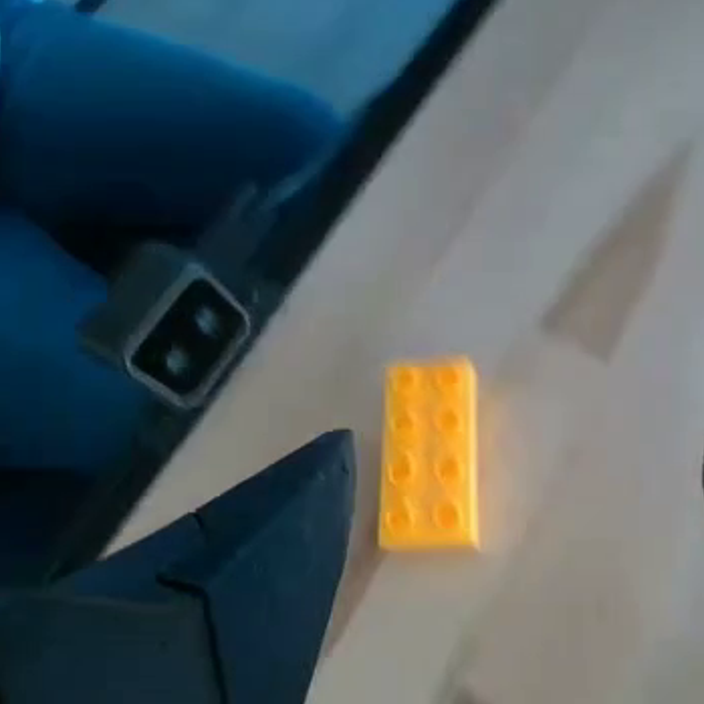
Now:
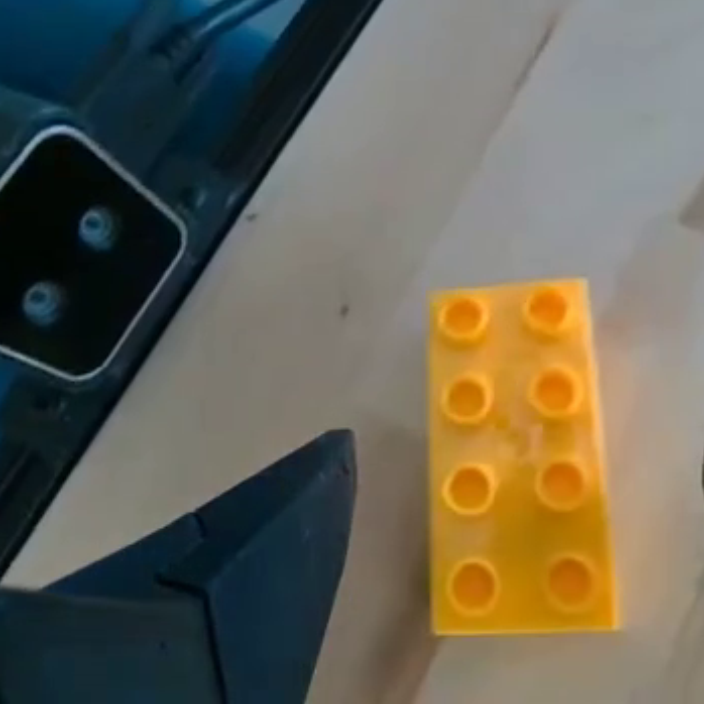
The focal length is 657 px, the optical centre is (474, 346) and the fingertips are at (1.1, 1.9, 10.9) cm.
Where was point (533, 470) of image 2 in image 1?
[434, 461]
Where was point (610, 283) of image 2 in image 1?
[494, 361]
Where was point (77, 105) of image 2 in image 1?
[201, 252]
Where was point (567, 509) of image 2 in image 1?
[450, 480]
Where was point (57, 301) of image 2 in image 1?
[181, 359]
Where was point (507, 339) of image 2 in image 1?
[426, 393]
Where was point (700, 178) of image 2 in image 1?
[550, 301]
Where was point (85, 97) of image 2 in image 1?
[205, 249]
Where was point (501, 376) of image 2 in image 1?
[422, 412]
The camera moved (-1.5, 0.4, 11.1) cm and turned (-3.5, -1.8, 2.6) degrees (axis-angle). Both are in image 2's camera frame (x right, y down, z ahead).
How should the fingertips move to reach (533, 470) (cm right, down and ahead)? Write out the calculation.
Match in image 1: (434, 461)
Lens distortion: small
With the camera's turn undone = (434, 461) rotated by (3.5, 1.8, -2.6) degrees = (459, 421)
Disparity in x = 459 − 533 = -74 px
Pixels from centre = 459 − 474 = -15 px
Depth = (focal length × move right − pixels from centre × move ahead) / disparity = (657 × (-1.5) − (-15) × 11.1) / (-74) = (-985.5 − (-166.5)) / (-74) = -819 / (-74) = 11.1 cm
Right of the camera = (x − centre x) × depth / focal length = (533 − 474) × 11.1 / 657 = 1.0 cm
Down from the camera = (y − centre y) × depth / focal length = (470 − 346) × 11.1 / 657 = 2.1 cm
From the fingertips = (right, down, depth) − fingertips = (1.0, 2.1, 11.1) − (1.1, 1.9, 10.9) = (-0.1, 0.2, 0.2) cm
Would closing now pinch that exact spot? yes
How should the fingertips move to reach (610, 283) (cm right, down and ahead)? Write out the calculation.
Match in image 1: (494, 361)
Lens distortion: small
With the camera's turn undone = (494, 361) rotated by (3.5, 1.8, -2.6) degrees = (514, 319)
Disparity in x = 514 − 610 = -96 px
Pixels from centre = 514 − 474 = 40 px
Depth = (focal length × move right − pixels from centre × move ahead) / disparity = (657 × (-1.5) − 40 × 11.1) / (-96) = (-985.5 − 444) / (-96) = -1429.5 / (-96) = 14.9 cm
Right of the camera = (x − centre x) × depth / focal length = (610 − 474) × 14.9 / 657 = 3.1 cm
Down from the camera = (y − centre y) × depth / focal length = (283 − 346) × 14.9 / 657 = -1.4 cm
From the fingertips = (right, down, depth) − fingertips = (3.1, -1.4, 14.9) − (1.1, 1.9, 10.9) = (2.0, -3.3, 4.0) cm
Would closing now pinch that exact spot? no
